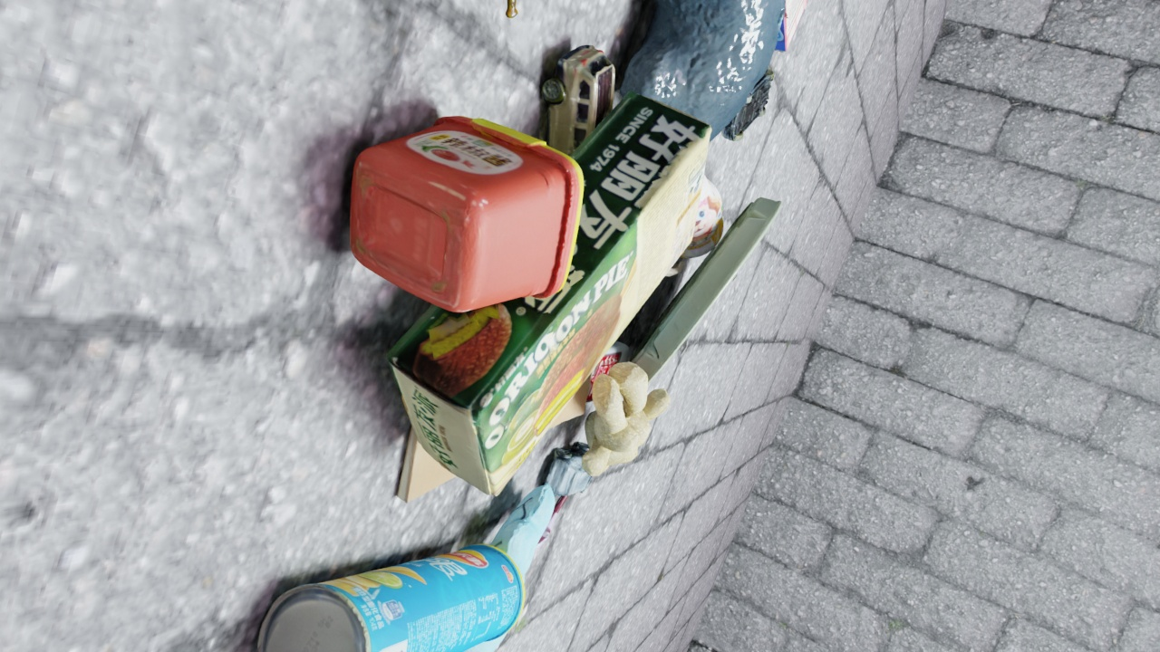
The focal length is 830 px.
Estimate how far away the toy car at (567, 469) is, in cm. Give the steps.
Opposite edges: (573, 442), (572, 495)
Real size ≈ 5.0 cm
Size in pixels = √((573 - 572)² + (495 - 442)²) = 53 px
Distance = focal length · real size / size in pixels = 830 · 5.0 / 53 = 78.3 cm
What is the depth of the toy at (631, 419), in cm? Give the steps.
Opposite edges: (645, 371), (585, 470)
Real size ≈ 10.2 cm
Size in pixels = √((645 - 585)² + (470 - 371)²) = 116 px
Distance = focal length · real size / size in pixels = 830 · 10.2 / 116 = 73.0 cm
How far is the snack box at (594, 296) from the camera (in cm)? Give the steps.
Opposite edges: (704, 123), (431, 467)
Real size ≈ 26.6 cm
Size in pixels = √((704 - 431)² + (467 - 123)²) = 439 px
Distance = focal length · real size / size in pixels = 830 · 26.6 / 439 = 50.3 cm
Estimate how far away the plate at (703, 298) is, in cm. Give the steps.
Opposite edges: (769, 199), (641, 368)
Real size ≈ 20.8 cm
Size in pixels = √((769 - 641)² + (368 - 199)²) = 212 px
Distance = focal length · real size / size in pixels = 830 · 20.8 / 212 = 81.4 cm
